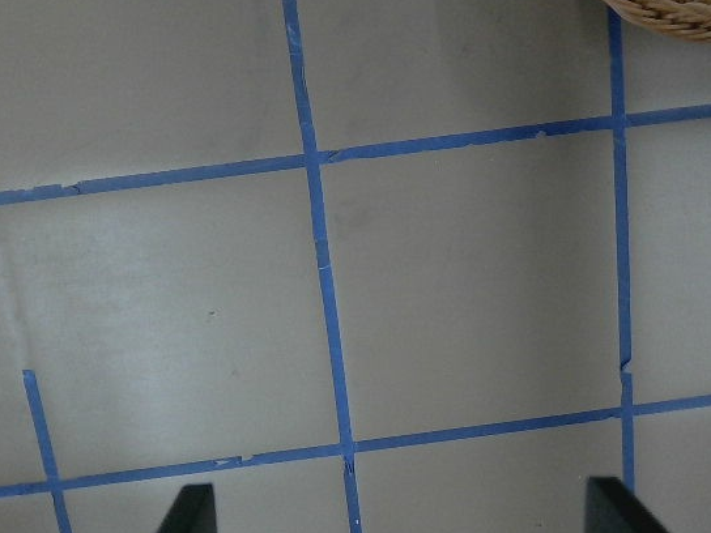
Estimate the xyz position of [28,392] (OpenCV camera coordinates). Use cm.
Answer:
(-26.3, 10.1, 48.4)

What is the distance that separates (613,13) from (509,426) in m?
0.33

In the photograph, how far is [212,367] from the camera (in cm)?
48.7

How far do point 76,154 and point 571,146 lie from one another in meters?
0.37

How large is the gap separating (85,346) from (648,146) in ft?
1.53

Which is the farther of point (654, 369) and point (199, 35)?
point (654, 369)

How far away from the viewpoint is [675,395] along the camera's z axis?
1.667 feet

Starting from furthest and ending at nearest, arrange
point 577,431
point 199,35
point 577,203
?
point 577,431 → point 577,203 → point 199,35

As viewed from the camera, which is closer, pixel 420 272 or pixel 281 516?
pixel 420 272

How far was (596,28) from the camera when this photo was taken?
453mm

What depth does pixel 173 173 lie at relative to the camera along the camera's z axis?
45.7 centimetres

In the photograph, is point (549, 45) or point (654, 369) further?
point (654, 369)

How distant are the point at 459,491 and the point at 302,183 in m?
0.29

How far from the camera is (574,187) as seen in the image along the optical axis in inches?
18.64

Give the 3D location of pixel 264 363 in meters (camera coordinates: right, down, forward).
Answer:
(-0.073, 0.078, 0.488)

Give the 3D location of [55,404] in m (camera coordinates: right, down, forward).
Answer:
(-0.242, 0.111, 0.487)

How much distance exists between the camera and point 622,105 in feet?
1.52

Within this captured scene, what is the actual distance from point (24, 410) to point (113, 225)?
171mm

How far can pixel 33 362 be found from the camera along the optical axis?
1.574ft

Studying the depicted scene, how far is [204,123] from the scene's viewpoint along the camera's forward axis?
0.45 metres

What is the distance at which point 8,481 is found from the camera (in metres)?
0.50

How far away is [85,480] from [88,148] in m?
0.27

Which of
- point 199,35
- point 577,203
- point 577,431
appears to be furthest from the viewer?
point 577,431
